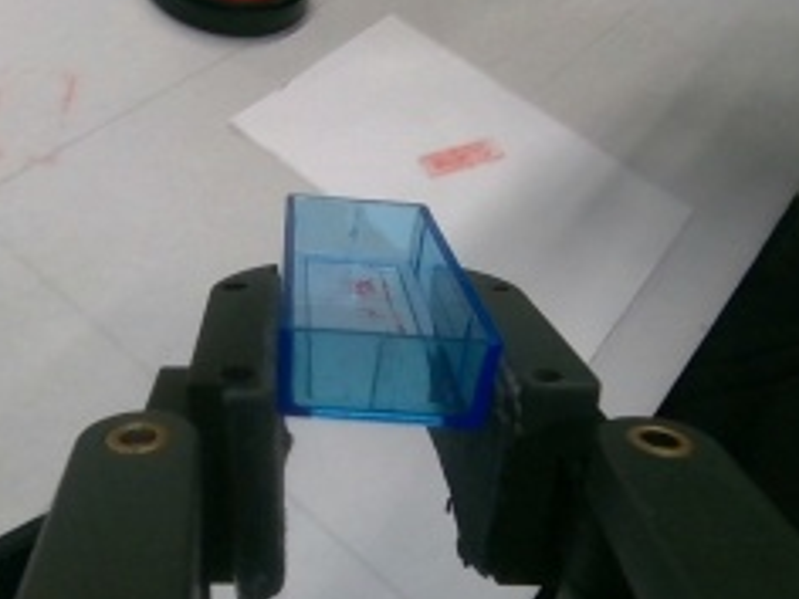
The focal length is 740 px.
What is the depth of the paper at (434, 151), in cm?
27.8
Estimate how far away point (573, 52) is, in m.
0.323
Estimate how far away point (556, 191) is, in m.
0.276
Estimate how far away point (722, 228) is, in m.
0.285
